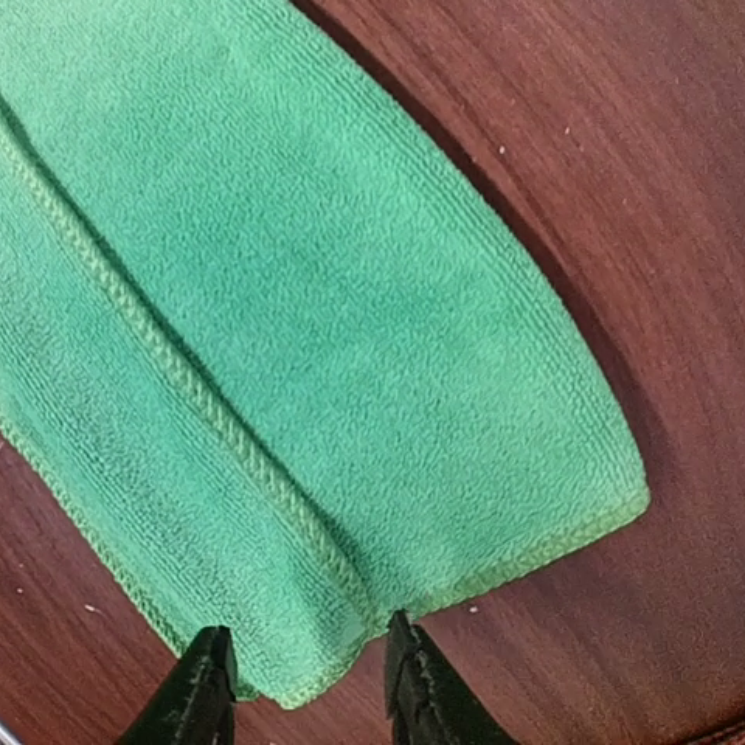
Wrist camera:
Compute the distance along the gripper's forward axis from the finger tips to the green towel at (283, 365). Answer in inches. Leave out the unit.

1.7

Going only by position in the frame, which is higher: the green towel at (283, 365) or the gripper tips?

the green towel at (283, 365)

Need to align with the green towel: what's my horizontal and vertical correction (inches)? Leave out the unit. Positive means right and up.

[-0.2, 1.6]

